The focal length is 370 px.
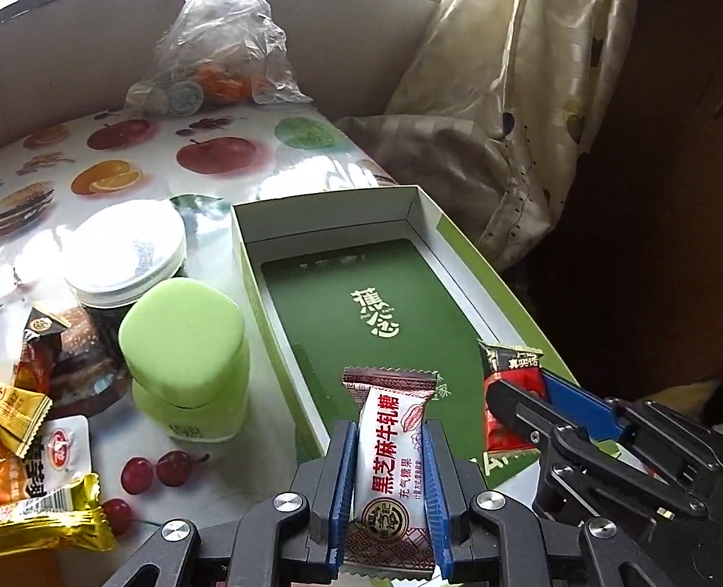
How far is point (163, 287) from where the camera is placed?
0.138 meters

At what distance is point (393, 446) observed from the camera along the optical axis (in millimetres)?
102

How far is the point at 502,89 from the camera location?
49.4 cm

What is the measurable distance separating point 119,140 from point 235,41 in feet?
0.562

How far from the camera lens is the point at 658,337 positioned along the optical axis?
653mm

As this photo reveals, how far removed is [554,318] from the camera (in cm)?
84.3

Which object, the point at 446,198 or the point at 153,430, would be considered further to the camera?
the point at 446,198

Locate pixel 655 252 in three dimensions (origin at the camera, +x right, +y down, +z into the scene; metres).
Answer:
(0.642, -0.114, 0.625)

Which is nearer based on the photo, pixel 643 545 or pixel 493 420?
pixel 643 545

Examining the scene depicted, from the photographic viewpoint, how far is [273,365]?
0.193 metres

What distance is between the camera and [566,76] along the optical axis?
0.461 metres

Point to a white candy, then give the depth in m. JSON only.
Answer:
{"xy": [390, 474], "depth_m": 0.094}

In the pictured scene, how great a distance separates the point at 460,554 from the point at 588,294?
2.968ft

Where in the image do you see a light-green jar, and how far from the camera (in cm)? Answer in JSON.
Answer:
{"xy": [184, 355], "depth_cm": 12.3}

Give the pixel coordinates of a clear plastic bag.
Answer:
(221, 41)

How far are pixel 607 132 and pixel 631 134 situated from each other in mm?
57

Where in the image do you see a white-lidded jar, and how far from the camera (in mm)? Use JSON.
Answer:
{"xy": [126, 251], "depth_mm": 153}

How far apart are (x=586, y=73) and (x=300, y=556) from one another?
0.675 meters

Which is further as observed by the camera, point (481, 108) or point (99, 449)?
point (481, 108)

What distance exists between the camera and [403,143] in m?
0.585

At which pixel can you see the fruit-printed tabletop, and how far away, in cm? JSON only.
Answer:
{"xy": [218, 156], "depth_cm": 33.5}

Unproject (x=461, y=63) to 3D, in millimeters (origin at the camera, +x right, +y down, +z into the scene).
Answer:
(177, -441, 583)

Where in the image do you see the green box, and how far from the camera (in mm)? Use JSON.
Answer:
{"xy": [326, 294], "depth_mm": 238}
